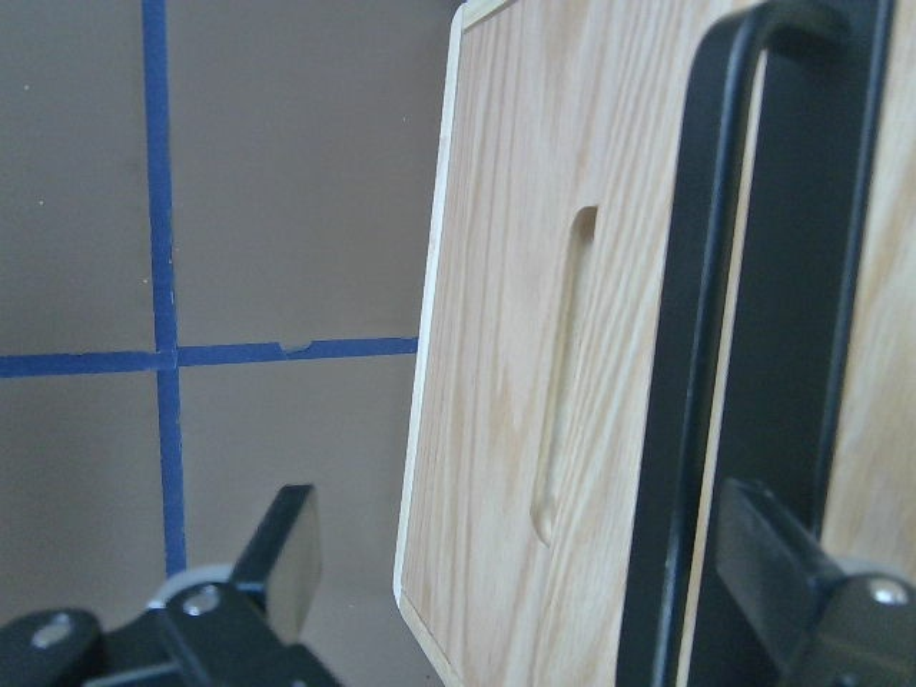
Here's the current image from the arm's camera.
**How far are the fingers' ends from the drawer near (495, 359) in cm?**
14 centimeters

